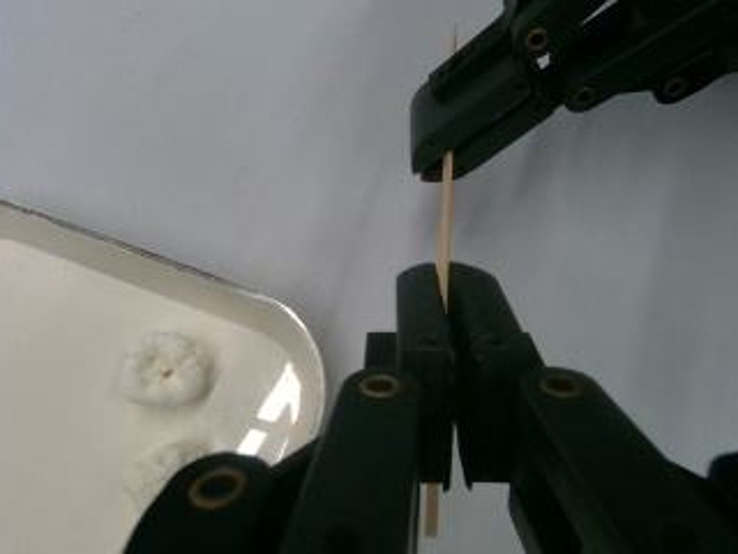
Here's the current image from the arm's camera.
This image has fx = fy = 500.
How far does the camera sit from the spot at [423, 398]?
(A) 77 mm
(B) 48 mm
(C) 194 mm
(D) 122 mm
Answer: A
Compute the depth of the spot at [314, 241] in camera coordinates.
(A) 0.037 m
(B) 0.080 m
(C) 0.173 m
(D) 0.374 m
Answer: C
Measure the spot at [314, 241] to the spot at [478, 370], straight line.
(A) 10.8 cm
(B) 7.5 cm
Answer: A
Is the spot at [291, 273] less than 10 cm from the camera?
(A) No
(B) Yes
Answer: A
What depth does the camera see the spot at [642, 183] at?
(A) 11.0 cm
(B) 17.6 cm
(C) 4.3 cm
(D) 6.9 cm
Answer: B
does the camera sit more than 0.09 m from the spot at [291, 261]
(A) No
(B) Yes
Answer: B
